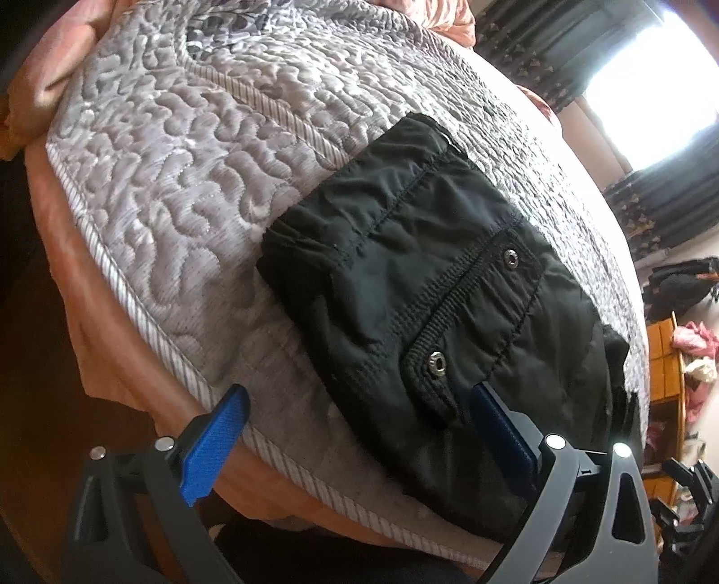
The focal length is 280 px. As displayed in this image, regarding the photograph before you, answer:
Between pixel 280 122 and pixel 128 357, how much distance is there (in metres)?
0.176

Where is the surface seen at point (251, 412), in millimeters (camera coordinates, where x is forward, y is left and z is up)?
(114, 50, -49)

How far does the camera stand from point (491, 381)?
128mm

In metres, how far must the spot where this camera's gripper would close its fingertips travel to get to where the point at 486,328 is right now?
0.071

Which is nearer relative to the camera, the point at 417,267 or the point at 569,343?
the point at 417,267

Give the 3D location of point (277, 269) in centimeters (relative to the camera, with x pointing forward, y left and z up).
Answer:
(11.6, 3.6, 1.6)

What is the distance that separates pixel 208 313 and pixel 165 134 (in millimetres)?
132

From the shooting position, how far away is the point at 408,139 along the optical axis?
14.9 cm

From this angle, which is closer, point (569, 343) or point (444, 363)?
point (444, 363)

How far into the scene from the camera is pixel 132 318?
99 mm

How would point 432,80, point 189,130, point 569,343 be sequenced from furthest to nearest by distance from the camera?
1. point 432,80
2. point 569,343
3. point 189,130

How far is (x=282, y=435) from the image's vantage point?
0.116m

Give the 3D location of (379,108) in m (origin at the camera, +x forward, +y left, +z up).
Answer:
(0.195, -0.018, 0.170)

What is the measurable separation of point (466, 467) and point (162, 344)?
0.162 metres

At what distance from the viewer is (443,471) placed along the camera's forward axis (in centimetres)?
11.4

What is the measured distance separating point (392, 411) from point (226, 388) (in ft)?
0.247

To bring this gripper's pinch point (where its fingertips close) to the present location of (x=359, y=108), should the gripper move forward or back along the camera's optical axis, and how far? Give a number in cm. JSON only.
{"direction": "forward", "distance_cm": 5.2}

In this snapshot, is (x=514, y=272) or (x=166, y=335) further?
(x=514, y=272)

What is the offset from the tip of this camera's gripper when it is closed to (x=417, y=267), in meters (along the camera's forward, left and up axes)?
(0.002, -0.029, 0.054)

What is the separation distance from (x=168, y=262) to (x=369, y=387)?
112 mm

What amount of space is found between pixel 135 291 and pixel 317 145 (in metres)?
0.144

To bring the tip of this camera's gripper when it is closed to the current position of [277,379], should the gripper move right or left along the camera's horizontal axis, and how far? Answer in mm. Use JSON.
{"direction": "left", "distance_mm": 38}

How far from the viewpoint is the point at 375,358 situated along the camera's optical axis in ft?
0.347

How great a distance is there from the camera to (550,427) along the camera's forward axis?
0.138 m

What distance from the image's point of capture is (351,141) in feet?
0.571

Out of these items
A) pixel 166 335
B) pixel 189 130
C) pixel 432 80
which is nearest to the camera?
pixel 166 335

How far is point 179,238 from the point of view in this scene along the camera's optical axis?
0.116m
